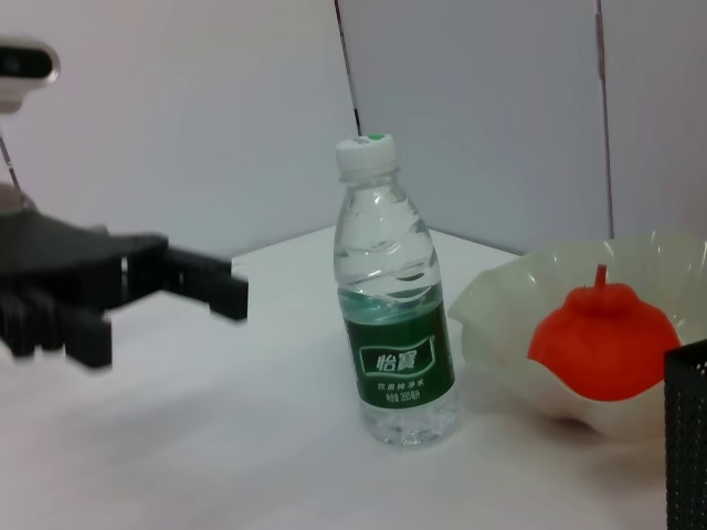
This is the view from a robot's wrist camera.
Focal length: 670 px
> depth from camera for the spot at pixel (257, 468)
No need to be exact. Say it as you would aloud.
Forty centimetres.
> depth from camera for the spot at pixel (647, 65)
No need to be exact. Say it as you would aloud.
Forty-seven centimetres.
> depth from camera for the spot at pixel (462, 301)
No need to be exact. Say it as you would aloud.
Forty-four centimetres.
> depth from camera for the spot at pixel (653, 67)
No need to be exact. Say it as you would aloud.
Forty-seven centimetres.
